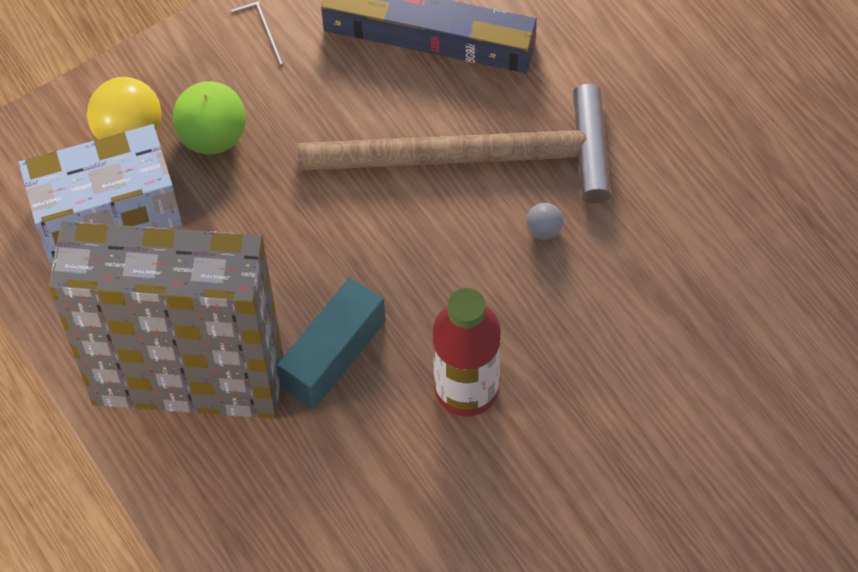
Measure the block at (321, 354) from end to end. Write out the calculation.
Real size: about 11.2 cm
Edges: (290, 393), (372, 292)
Size in the image = sqrt((372 - 290)^2 + (393 - 292)^2) = 130 px
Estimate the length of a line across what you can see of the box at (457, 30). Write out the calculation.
Real size: about 20.0 cm
Edges: (323, 2), (533, 46)
Size in the image = sqrt((533 - 323)^2 + (46 - 2)^2) = 215 px
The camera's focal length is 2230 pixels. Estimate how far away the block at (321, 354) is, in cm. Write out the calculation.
Depth = focal length * real size / size in the image = 2230 * 11.2 / 130 = 192.1 cm
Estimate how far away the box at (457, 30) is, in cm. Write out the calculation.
Depth = focal length * real size / size in the image = 2230 * 20.0 / 215 = 207.4 cm
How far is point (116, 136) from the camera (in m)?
1.957
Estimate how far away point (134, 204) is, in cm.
194.1
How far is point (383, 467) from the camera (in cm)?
189.3
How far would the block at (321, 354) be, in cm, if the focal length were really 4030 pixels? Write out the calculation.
Depth = focal length * real size / size in the image = 4030 * 11.2 / 130 = 347.2 cm
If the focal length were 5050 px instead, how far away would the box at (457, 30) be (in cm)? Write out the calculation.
Depth = focal length * real size / size in the image = 5050 * 20.0 / 215 = 469.8 cm
